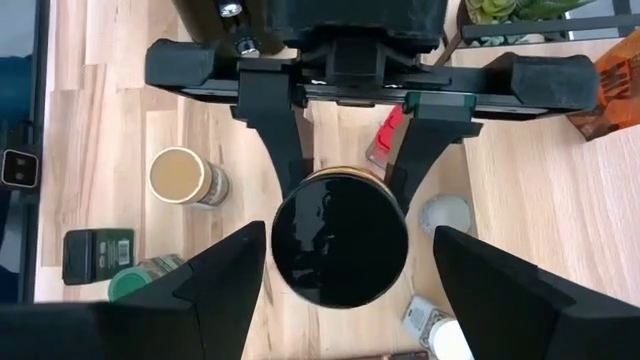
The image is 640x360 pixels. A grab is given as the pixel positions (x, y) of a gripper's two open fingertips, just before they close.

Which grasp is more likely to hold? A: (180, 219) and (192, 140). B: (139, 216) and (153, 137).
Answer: A

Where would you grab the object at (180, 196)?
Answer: [[173, 213], [202, 147]]

